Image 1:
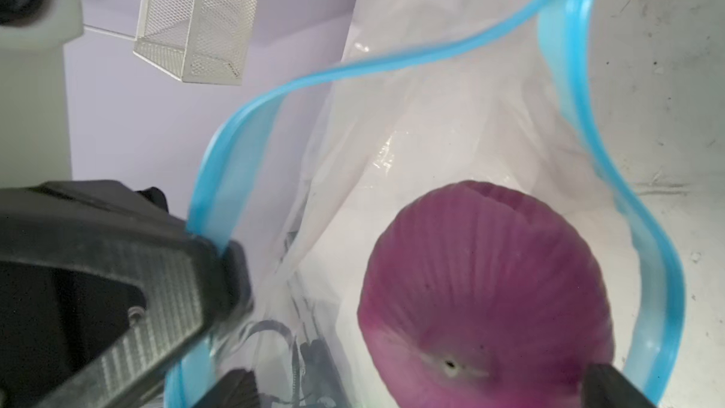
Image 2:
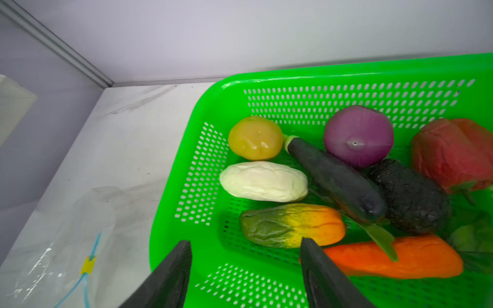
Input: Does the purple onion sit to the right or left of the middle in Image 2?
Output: Right
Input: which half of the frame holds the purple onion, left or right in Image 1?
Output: Right
